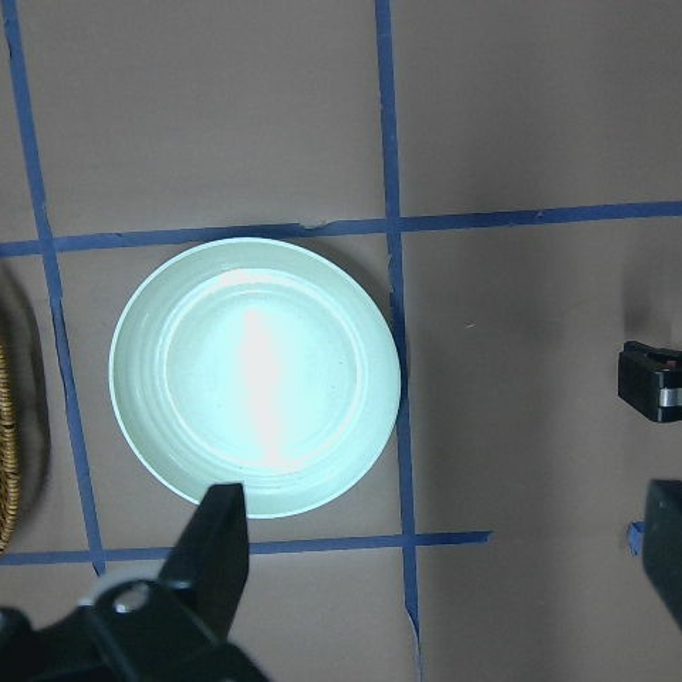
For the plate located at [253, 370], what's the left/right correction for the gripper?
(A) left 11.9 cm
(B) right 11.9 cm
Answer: (A)
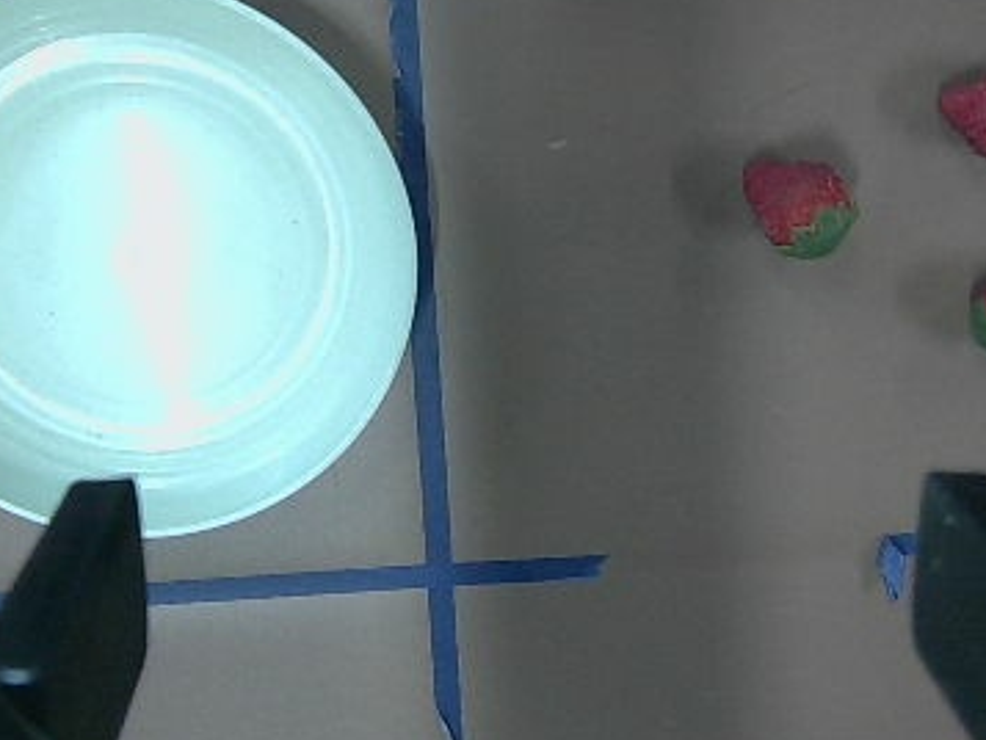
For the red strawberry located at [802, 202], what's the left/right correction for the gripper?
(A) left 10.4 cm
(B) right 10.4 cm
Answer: (B)
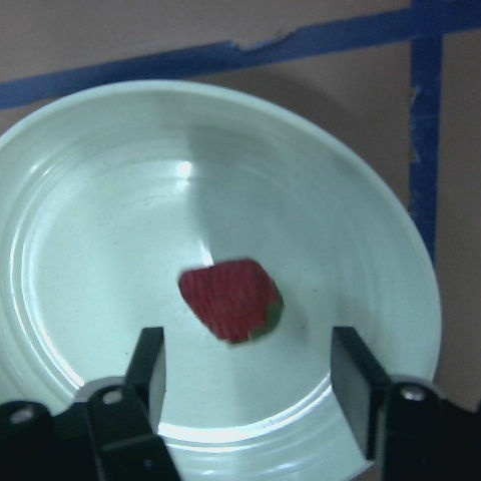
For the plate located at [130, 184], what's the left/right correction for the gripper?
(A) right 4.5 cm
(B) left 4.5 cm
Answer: (B)
